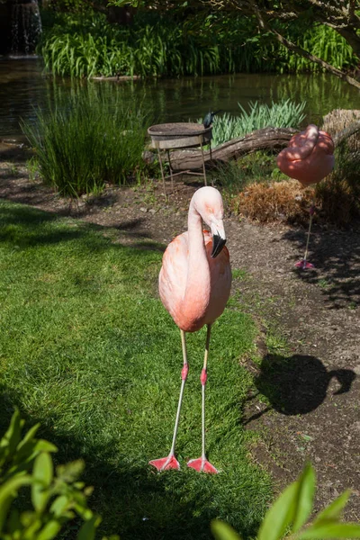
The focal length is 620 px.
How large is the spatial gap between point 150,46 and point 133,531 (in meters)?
17.5

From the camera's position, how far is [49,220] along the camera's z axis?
23.1 ft

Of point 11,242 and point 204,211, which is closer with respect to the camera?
point 204,211

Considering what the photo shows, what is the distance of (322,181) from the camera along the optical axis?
7758mm

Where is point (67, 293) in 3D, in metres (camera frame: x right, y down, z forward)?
(-0.97, 0.21, 5.34)

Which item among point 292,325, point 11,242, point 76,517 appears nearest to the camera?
point 76,517

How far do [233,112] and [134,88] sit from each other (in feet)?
13.8

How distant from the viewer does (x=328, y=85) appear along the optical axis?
17.5m

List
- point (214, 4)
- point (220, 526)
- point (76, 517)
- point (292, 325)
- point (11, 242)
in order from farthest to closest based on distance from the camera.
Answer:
point (11, 242), point (292, 325), point (214, 4), point (76, 517), point (220, 526)

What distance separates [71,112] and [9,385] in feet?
19.2

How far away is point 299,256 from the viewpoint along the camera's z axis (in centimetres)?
675

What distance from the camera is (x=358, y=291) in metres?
5.91

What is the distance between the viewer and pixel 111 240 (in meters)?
6.67

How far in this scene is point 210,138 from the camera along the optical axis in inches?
322

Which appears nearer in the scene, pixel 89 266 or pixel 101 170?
pixel 89 266

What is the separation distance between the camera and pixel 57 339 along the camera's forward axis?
14.9 feet

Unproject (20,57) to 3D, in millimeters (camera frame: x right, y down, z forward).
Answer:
(-5960, -7942, 23109)

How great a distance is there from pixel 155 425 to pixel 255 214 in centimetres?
431

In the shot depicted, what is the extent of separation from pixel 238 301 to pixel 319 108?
979 cm

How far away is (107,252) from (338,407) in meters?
2.92

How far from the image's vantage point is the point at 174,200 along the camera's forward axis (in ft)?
27.4

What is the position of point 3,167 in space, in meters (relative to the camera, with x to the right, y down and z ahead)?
(-2.80, -1.61, 9.79)

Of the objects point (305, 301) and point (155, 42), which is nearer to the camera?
point (305, 301)
